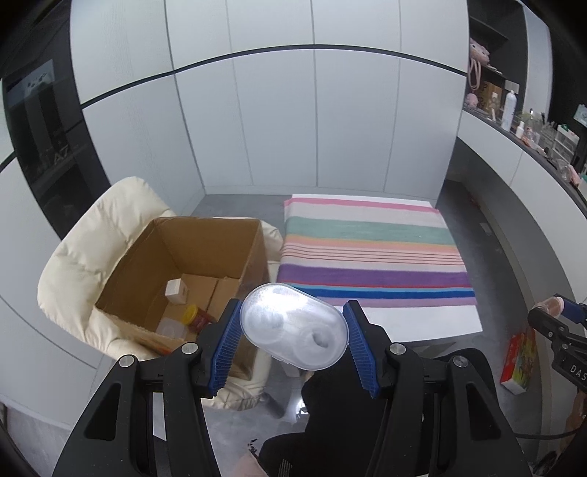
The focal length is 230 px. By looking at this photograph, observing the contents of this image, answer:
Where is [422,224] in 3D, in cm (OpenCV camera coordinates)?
(43.9, -8.4, 67.0)

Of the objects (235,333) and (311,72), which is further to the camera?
(311,72)

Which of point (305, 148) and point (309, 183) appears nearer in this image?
point (305, 148)

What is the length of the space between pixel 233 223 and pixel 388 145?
1173 millimetres

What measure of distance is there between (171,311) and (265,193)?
1236mm

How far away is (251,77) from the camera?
3.284 ft

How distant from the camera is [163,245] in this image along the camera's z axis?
53.4 cm

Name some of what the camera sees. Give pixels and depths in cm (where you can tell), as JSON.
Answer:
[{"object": "colourful packet", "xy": [519, 363]}, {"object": "open cardboard box", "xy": [180, 272], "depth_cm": 61.9}, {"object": "clear oval plastic case", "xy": [294, 327]}, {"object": "cream chair", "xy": [84, 253]}]

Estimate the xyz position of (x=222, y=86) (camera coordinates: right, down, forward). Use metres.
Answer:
(-0.418, -0.979, 1.047)

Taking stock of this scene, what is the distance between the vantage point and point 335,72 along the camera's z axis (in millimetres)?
925

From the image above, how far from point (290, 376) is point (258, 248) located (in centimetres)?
61.0

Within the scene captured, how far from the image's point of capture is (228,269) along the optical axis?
0.580 m

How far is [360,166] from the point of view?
1.344 metres

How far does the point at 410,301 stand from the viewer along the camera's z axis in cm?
48.6

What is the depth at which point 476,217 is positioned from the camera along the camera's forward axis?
1369 millimetres

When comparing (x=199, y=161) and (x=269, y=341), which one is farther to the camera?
(x=199, y=161)

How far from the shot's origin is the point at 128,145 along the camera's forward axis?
82.7cm

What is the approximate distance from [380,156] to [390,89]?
0.447 metres
